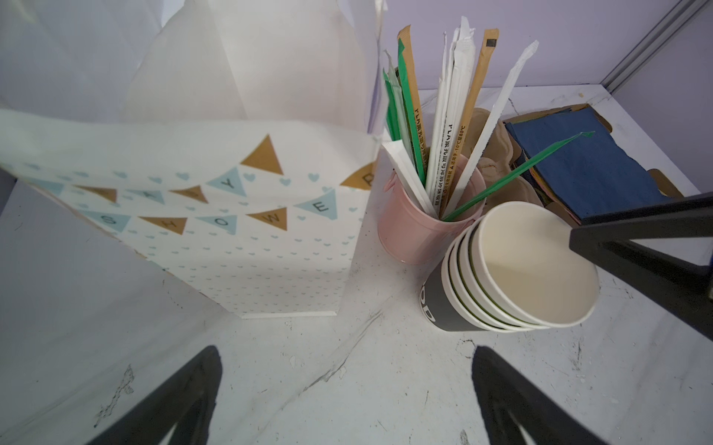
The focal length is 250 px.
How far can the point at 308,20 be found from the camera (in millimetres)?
221

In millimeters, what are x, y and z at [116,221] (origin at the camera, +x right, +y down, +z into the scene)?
(-94, 1, 100)

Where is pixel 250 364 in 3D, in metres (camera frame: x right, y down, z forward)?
(-0.108, 0.147, 0.269)

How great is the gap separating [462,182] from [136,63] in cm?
28.6

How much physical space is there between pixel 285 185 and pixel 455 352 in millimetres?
304

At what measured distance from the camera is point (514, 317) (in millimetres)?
171

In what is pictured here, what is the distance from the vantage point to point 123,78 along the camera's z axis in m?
0.130

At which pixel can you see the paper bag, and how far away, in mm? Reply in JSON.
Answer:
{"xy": [231, 211], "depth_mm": 95}

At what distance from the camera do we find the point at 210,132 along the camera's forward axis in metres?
0.067

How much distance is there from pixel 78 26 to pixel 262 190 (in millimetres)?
114

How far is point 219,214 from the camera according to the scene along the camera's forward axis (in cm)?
9.6

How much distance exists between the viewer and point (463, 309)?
20.7 centimetres

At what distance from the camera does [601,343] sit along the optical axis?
0.319 metres

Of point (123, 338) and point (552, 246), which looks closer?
point (552, 246)

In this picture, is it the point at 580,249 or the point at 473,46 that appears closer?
the point at 580,249

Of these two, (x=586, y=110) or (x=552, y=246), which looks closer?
(x=552, y=246)

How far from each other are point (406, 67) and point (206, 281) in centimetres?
21.3

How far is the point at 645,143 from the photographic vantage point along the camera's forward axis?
51.6 cm
